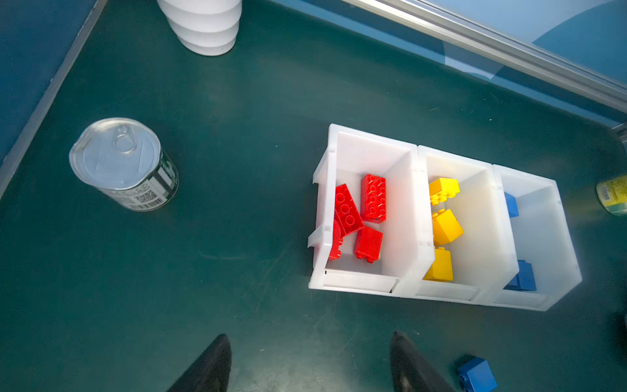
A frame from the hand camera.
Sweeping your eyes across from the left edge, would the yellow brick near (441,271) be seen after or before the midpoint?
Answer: after
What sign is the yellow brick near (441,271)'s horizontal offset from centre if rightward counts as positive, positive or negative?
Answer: positive
